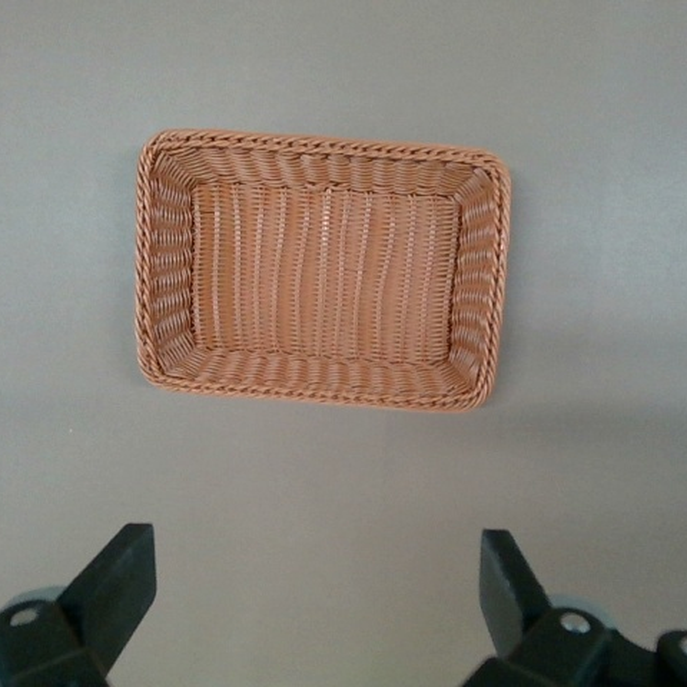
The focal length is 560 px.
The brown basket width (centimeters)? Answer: 24.3 centimetres
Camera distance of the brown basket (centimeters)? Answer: 57.5 centimetres
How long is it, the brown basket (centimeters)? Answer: 34.5 centimetres
